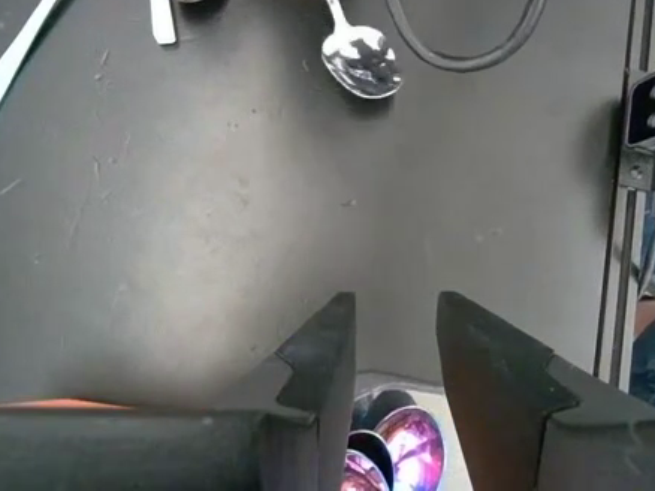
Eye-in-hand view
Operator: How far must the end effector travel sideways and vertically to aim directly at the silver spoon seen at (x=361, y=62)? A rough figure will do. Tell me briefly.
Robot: Just 0 in left and 2 in up.
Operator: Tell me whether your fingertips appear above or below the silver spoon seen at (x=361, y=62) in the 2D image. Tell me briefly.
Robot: In the 2D image, the fingertips are below the silver spoon seen at (x=361, y=62).
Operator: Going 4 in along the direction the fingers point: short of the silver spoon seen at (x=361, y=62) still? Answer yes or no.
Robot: yes
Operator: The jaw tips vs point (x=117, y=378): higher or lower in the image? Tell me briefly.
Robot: In the image, the jaw tips appear higher than point (x=117, y=378).
